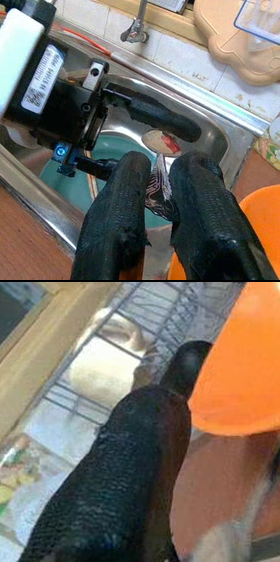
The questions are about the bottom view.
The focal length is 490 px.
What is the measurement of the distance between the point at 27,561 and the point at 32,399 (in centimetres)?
54.1

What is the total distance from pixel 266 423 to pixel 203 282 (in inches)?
18.02

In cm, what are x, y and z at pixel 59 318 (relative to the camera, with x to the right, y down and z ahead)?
(-10.7, -13.8, 65.9)

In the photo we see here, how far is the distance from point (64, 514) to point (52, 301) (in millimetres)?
685

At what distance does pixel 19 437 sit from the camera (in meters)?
0.415

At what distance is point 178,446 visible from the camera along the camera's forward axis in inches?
3.47

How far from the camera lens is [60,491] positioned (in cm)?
6.9

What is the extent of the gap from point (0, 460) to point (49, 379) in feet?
0.727

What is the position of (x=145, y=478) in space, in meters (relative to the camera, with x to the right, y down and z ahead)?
(0.001, 0.008, 0.068)

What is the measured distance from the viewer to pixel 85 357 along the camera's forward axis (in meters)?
0.512

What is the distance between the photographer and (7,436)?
56.3cm

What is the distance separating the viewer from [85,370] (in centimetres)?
51.1

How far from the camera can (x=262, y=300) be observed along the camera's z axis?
0.317 meters

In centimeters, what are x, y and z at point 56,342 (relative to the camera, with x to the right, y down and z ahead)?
(-10.8, -10.2, 63.9)

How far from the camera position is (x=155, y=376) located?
51.3 cm

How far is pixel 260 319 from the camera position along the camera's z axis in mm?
313

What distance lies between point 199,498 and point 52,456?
13.6 cm
